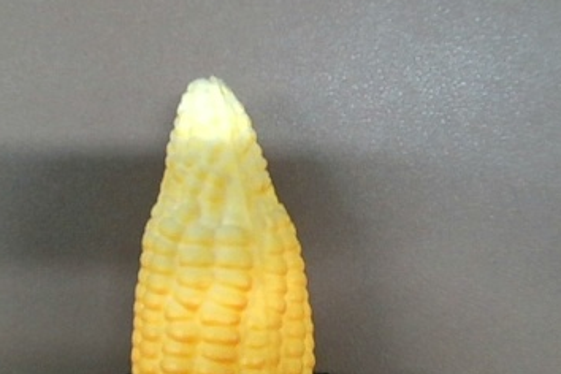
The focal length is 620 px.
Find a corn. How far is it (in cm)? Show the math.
Position in the image: (224, 328)
Endpoints: (134, 316), (312, 321)
Size in the image = √((312 − 134)² + (321 − 316)²) = 178 px
True size ≈ 3.9 cm
Depth = focal length × true size / size in the image = 620 × 3.9 / 178 = 13.6 cm
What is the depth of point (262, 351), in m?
0.127
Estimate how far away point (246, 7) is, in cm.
15.5
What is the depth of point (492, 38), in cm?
15.3
